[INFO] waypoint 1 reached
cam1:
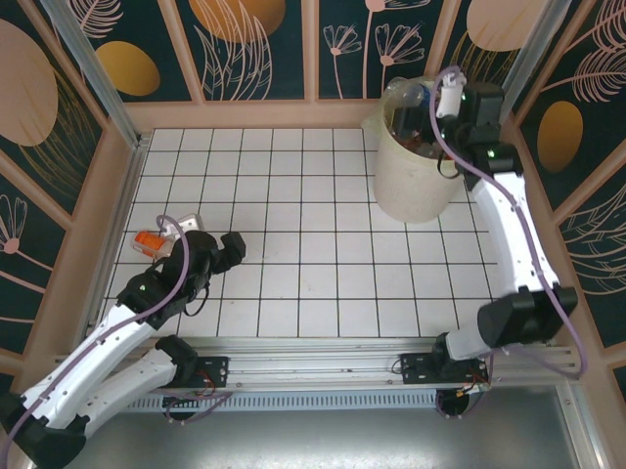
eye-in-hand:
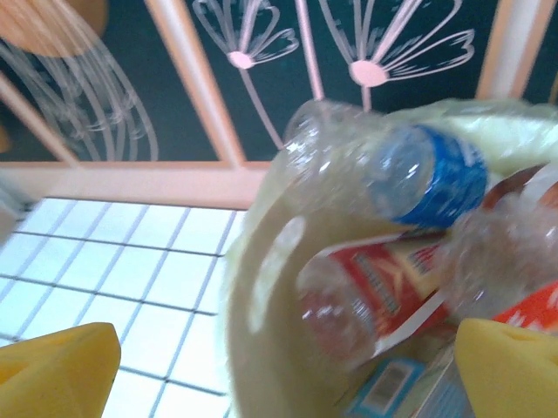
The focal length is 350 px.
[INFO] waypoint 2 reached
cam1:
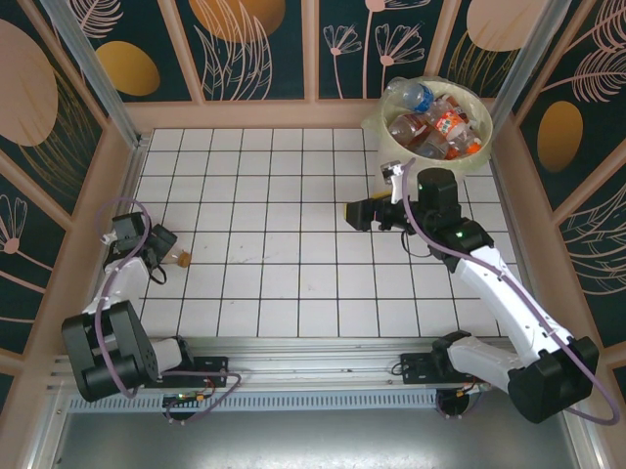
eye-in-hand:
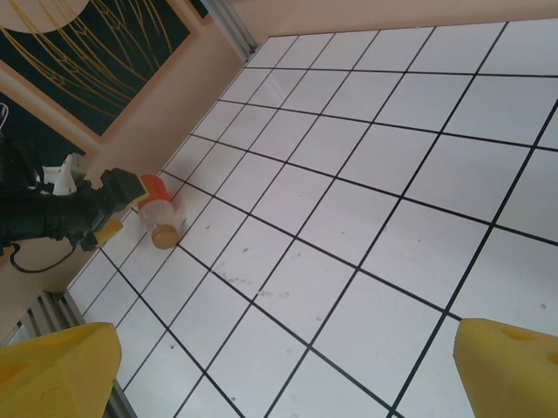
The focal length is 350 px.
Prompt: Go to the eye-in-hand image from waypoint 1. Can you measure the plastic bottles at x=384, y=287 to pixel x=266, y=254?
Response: Roughly 73 mm

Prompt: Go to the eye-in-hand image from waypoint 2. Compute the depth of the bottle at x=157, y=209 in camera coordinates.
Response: Roughly 575 mm

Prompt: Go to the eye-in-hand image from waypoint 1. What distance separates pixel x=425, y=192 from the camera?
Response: Roughly 195 mm

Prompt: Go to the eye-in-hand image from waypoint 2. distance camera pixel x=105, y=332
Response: Roughly 87 mm

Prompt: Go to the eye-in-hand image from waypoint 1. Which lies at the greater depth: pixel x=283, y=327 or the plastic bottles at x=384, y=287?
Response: Pixel x=283, y=327

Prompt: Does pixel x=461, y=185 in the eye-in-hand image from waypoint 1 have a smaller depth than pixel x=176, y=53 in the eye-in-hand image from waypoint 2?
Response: Yes

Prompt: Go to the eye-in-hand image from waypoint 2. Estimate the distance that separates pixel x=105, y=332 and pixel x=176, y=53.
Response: Roughly 794 mm

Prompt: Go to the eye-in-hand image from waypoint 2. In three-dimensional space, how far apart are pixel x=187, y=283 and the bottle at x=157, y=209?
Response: Roughly 144 mm

